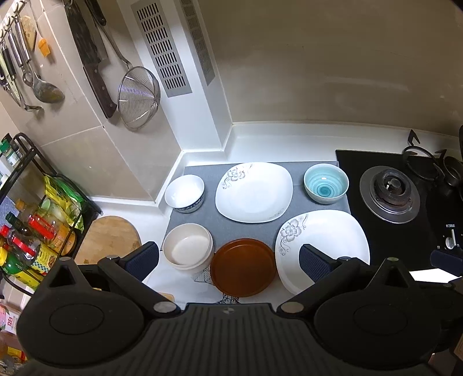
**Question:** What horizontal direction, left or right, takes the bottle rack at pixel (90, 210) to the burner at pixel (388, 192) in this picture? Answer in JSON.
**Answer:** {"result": "right"}

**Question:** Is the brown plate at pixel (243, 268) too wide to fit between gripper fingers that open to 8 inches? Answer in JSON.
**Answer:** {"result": false}

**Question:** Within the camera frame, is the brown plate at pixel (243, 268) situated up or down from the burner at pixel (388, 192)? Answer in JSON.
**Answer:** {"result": "down"}

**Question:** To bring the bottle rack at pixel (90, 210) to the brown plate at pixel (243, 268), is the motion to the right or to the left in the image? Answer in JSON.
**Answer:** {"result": "right"}

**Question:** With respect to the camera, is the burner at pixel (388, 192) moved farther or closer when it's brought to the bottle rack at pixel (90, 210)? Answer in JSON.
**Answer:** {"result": "farther"}

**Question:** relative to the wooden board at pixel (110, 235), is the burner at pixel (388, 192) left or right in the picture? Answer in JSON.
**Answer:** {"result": "right"}

